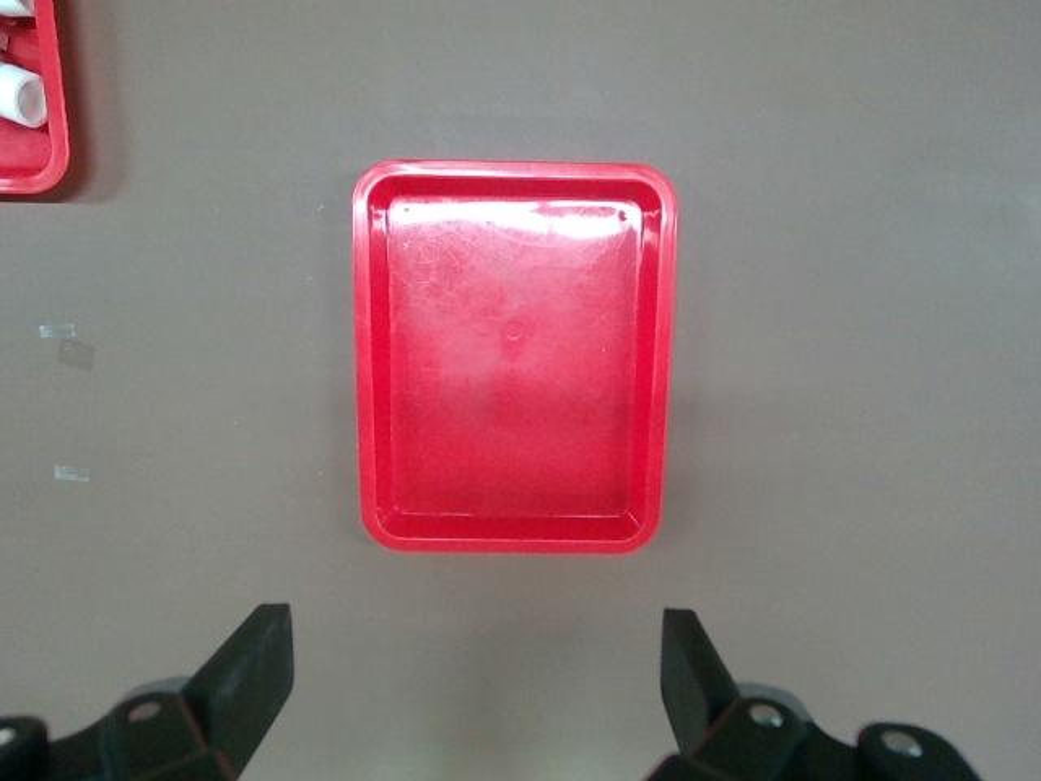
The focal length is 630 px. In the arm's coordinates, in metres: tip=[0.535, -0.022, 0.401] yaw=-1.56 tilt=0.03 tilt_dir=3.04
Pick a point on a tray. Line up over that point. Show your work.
Tray: at (514, 285)
Going straight down, the gripper lands at: (509, 394)
Gap right in the picture ≈ 0.005 m
Gap up in the picture ≈ 0.095 m
Picture right, in the arm's axes = (cos(yaw), sin(yaw)) = (cos(-1.56), sin(-1.56)) = (0.011, -1.000)
Picture up, in the arm's axes = (-sin(yaw), cos(yaw)) = (1.000, 0.011)
Move = gap right · picture right + gap up · picture up = 0.005 · (0.011, -1.000) + 0.095 · (1.000, 0.011) = (0.095, -0.004) m
New position = tip + move = (0.535, -0.022) + (0.095, -0.004) = (0.630, -0.026) m
Length of the move = √(0.095² + (-0.004)²) = 0.095 m
Lined up before the move (within 0.02 m)? 0.095 ≥ 0.02, so no
